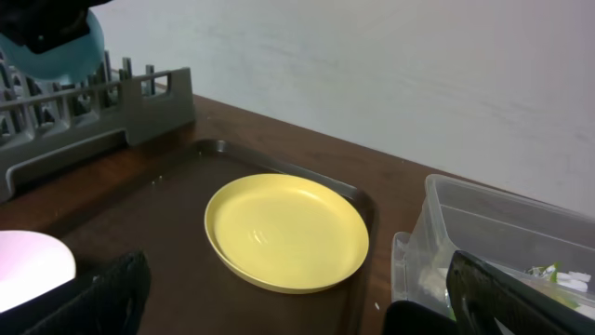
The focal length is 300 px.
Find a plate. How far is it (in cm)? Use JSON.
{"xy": [285, 228], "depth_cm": 35.6}
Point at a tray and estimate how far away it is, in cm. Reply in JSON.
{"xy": [203, 301], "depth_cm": 26.0}
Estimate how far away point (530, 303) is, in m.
0.06
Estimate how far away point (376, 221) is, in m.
0.40
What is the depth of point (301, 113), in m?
0.63
